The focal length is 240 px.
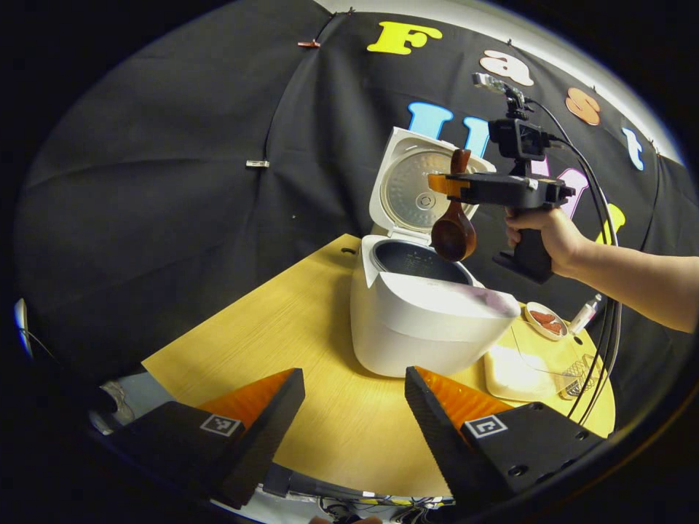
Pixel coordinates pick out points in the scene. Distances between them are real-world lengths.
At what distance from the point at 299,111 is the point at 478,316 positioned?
3.097ft

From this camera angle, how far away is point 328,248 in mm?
722

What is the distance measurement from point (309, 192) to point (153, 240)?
1.951ft

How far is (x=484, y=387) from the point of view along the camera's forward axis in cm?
31.7

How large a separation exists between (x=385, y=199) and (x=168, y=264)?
67.6 centimetres

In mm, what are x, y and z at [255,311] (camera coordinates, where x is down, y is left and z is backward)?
(101, 173, -393)

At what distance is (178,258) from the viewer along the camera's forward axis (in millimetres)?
605

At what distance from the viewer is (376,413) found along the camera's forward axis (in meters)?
0.256

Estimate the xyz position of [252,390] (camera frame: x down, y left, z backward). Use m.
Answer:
(0.082, 0.055, -0.104)

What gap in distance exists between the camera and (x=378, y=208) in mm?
464

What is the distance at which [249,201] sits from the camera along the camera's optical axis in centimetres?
80.7

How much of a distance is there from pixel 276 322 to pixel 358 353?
0.528ft

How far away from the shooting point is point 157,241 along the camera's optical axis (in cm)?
51.2

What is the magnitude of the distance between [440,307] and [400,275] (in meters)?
0.064

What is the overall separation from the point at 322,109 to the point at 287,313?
2.741 ft

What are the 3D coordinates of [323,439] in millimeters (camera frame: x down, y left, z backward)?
(244, 32, -202)

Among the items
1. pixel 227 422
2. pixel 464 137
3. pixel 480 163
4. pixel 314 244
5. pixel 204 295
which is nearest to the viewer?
pixel 227 422

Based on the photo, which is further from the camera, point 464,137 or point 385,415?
point 464,137

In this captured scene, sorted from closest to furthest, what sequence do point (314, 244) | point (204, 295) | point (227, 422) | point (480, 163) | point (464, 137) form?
point (227, 422)
point (480, 163)
point (464, 137)
point (204, 295)
point (314, 244)

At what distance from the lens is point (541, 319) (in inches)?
22.15

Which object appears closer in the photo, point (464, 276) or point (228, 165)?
point (464, 276)

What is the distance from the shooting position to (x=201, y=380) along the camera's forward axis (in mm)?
227

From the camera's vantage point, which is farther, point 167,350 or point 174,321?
point 174,321
